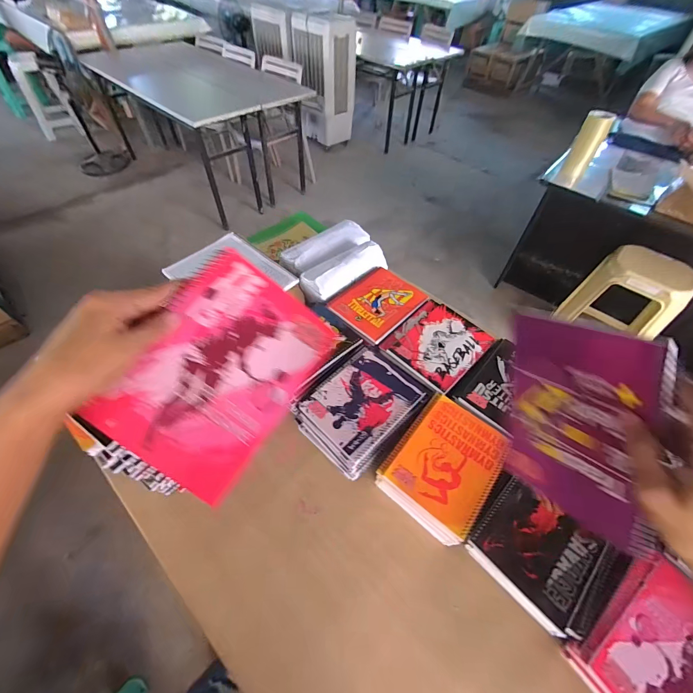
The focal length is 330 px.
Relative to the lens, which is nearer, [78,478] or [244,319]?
[244,319]

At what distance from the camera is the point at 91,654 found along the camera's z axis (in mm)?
1121

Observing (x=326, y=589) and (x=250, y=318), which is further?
(x=326, y=589)

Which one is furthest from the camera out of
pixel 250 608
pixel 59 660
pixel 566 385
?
pixel 59 660

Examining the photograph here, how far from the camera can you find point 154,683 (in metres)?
1.088

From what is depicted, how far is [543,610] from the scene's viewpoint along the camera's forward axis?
0.453 m

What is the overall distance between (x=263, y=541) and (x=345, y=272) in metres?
0.605

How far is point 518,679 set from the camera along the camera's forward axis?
0.479 m

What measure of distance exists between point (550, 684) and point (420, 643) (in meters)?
0.193

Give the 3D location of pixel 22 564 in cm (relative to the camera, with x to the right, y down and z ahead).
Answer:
(-113.3, 76.2, 114.3)

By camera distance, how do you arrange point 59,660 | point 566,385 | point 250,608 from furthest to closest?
point 59,660 → point 250,608 → point 566,385

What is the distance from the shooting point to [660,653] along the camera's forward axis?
432 millimetres

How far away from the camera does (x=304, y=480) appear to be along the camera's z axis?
0.611 metres

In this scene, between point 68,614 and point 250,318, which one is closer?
point 250,318

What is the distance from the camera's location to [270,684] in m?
0.459

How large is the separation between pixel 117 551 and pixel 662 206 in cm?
283.2

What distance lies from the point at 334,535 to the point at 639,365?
50.9 cm

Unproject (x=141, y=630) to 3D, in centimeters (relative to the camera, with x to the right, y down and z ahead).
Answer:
(-72.2, 100.0, 115.1)

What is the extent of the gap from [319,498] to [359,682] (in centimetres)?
24.7

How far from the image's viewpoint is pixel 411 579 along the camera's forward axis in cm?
53.1

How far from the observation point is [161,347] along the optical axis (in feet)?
0.932

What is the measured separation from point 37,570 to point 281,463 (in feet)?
4.080

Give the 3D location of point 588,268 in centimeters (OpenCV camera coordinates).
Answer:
(147.7, -47.9, 199.7)
